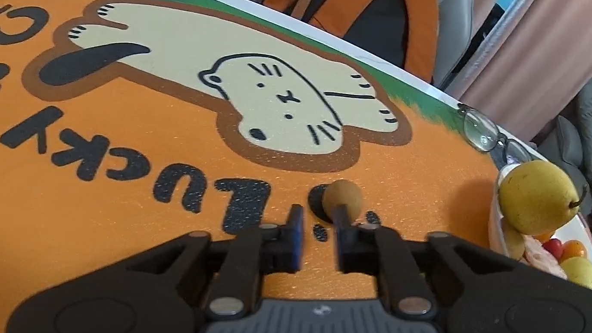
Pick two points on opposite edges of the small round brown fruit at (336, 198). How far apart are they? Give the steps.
True size ≈ 2.5 cm
Endpoints: (322, 197), (362, 202)
Size in pixels = sqrt((362 - 322)^2 + (202 - 197)^2) = 40 px
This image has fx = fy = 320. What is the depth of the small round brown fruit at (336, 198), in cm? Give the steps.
Depth = focal length * true size / size in pixels = 320 * 2.5 / 40 = 20.0 cm
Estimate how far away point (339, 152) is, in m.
0.244
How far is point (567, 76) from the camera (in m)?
1.449
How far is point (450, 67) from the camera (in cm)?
65.7
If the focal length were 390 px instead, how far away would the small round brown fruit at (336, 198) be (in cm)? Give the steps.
Depth = focal length * true size / size in pixels = 390 * 2.5 / 40 = 24.4 cm
